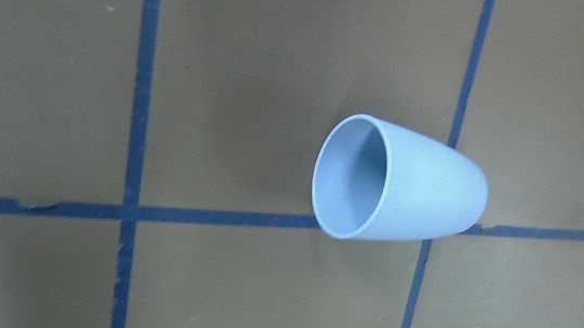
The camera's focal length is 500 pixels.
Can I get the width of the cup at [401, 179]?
approx. 0.069 meters
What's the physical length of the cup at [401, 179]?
approx. 0.119 meters
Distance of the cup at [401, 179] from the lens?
approx. 0.290 meters
